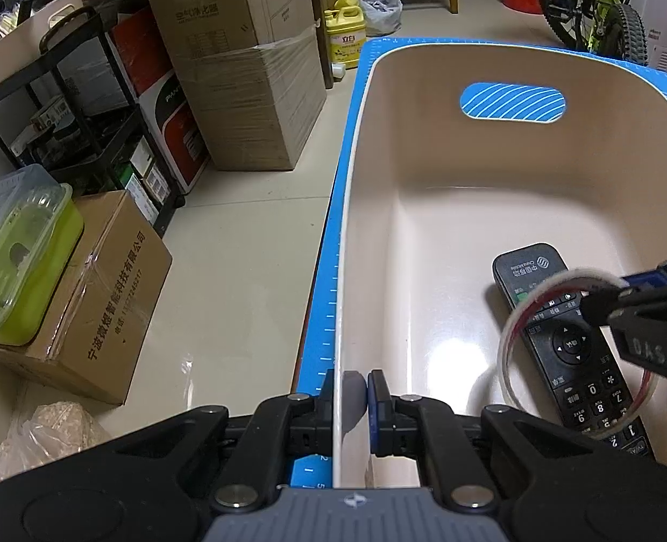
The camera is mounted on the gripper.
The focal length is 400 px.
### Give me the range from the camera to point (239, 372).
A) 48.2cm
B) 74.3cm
B) 74.3cm

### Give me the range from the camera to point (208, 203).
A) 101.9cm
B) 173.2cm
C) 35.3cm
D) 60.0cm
A) 101.9cm

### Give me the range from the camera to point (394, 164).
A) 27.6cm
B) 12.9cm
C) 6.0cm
A) 27.6cm

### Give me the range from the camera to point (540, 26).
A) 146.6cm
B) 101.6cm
A) 146.6cm

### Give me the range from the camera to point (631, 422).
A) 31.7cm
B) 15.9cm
B) 15.9cm

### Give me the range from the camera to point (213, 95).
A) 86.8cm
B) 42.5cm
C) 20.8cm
A) 86.8cm

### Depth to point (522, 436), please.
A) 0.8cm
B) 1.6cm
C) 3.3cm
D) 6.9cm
D) 6.9cm

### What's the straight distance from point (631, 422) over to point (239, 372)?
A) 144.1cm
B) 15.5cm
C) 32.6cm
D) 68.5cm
D) 68.5cm

